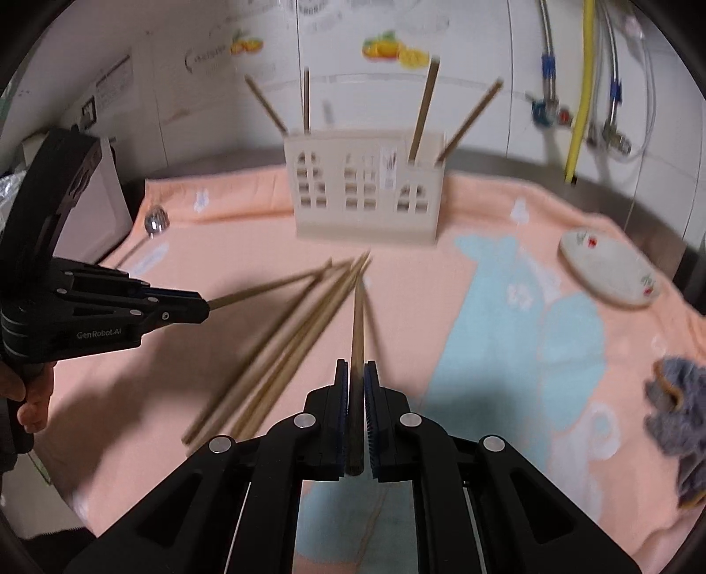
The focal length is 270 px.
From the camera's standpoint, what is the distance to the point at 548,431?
0.14 m

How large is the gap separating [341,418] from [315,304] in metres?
0.18

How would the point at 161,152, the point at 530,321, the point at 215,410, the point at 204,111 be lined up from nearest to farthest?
1. the point at 215,410
2. the point at 530,321
3. the point at 204,111
4. the point at 161,152

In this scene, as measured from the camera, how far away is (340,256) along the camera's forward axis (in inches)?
12.60

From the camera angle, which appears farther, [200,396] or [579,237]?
[579,237]

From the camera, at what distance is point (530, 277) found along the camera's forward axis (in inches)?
10.98

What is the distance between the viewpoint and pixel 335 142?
0.27 metres

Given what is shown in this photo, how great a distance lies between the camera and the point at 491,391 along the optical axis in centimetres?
17.5

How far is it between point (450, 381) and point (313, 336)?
11.6 centimetres

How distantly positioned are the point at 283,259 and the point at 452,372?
0.758 ft

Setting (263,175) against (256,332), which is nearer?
(256,332)

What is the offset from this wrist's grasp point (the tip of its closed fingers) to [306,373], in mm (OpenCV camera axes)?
(-35, 18, 68)

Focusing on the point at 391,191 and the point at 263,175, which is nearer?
the point at 391,191

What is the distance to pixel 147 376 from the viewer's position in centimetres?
18.8

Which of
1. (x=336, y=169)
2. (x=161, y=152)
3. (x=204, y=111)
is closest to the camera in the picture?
(x=336, y=169)

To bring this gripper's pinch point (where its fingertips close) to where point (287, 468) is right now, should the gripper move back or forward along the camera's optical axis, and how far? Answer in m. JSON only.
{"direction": "back", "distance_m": 0.073}

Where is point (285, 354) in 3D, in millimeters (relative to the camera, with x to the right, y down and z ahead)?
(-54, 44, 211)

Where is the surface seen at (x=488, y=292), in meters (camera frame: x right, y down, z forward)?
(0.143, -0.008, 0.261)

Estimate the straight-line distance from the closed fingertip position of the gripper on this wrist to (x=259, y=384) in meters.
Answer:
0.10

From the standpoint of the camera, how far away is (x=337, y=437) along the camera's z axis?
0.07 metres

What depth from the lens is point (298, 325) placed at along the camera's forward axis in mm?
235

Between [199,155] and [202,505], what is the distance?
572mm

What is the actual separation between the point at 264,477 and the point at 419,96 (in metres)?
0.45

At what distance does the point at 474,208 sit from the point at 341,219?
0.21 meters

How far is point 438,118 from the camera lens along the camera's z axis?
0.33 meters

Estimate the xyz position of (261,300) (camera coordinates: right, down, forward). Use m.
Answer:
(-0.091, 0.001, 0.263)

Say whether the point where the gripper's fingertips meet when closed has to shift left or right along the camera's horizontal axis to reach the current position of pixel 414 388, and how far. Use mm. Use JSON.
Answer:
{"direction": "right", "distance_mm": 43}
